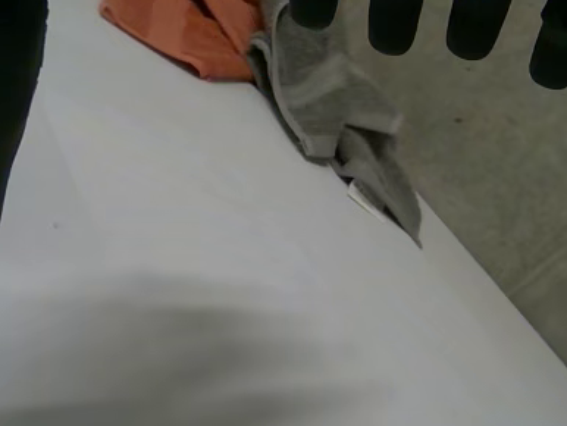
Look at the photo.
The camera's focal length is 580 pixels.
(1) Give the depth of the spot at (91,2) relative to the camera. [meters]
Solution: 0.470
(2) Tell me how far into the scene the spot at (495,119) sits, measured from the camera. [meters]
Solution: 0.717
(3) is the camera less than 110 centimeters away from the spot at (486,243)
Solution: yes
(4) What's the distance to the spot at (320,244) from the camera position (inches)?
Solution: 15.6
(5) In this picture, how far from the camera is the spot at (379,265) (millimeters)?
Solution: 445
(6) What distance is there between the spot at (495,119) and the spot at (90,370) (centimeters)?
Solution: 64.1
